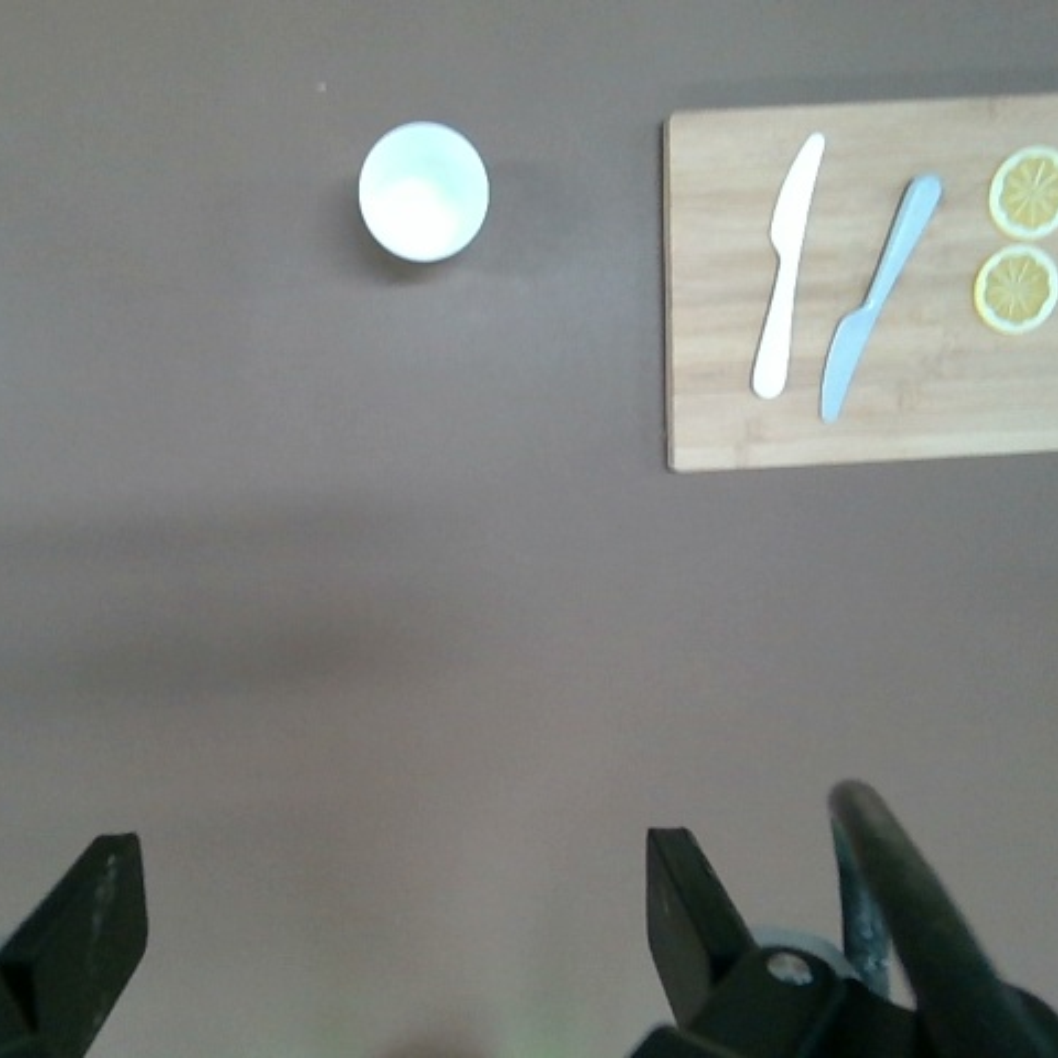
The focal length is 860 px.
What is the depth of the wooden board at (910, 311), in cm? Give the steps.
True size ≈ 23.8 cm
Endpoints: (901, 103), (918, 458)
Apparent size = √((918 - 901)² + (458 - 103)²) = 355 px
Depth = focal length × true size / apparent size = 860 × 23.8 / 355 = 57.7 cm
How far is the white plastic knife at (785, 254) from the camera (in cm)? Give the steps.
True size ≈ 16.9 cm
Endpoints: (763, 398), (804, 143)
Apparent size = √((804 - 763)² + (398 - 143)²) = 258 px
Depth = focal length × true size / apparent size = 860 × 16.9 / 258 = 56.3 cm
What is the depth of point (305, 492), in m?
0.61
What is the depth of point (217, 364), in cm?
59.1
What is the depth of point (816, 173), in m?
0.56
